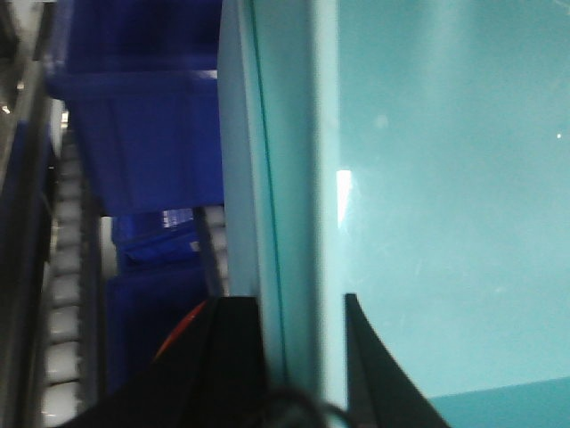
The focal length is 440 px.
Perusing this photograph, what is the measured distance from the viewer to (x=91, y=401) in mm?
362

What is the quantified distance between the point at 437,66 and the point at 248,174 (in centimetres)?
12.4

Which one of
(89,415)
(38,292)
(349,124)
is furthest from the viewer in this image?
(38,292)

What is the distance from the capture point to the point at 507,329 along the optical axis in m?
0.222

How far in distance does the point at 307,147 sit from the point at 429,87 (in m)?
0.134

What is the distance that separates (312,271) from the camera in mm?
91

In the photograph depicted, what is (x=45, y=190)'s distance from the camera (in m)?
0.507

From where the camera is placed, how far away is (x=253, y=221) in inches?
4.76

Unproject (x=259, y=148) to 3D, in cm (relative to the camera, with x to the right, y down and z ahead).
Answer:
(-0.4, -1.2, 11.8)

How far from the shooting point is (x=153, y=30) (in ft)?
2.276

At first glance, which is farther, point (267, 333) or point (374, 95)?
point (374, 95)

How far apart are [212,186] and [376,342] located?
0.416 meters

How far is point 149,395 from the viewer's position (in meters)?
0.071

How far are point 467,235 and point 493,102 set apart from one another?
6.5cm

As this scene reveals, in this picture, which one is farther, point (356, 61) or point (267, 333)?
point (356, 61)

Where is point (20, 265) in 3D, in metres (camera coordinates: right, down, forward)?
(-0.237, 0.066, 0.416)

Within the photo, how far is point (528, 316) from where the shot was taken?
22.4 centimetres

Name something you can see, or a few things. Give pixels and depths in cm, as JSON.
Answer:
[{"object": "pale blue bin", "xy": [427, 195], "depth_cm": 20.7}]
